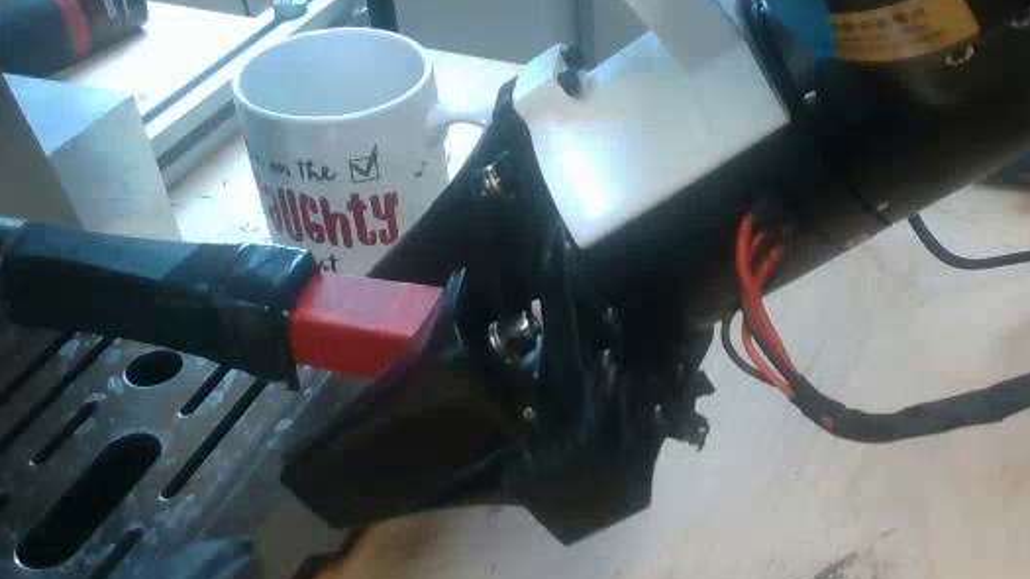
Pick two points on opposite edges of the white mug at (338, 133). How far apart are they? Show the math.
True size ~ 9.6 cm
Endpoints: (265, 212), (419, 47)
Size in the image = sqrt((419 - 265)**2 + (212 - 47)**2) = 226 px
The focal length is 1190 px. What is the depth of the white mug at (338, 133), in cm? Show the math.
Distance = focal length * true size / size in the image = 1190 * 9.6 / 226 = 50.5 cm
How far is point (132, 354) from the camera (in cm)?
41.4
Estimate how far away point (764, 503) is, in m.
0.433
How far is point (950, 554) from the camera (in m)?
0.415
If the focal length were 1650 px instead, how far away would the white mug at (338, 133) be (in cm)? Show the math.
Distance = focal length * true size / size in the image = 1650 * 9.6 / 226 = 70.1 cm
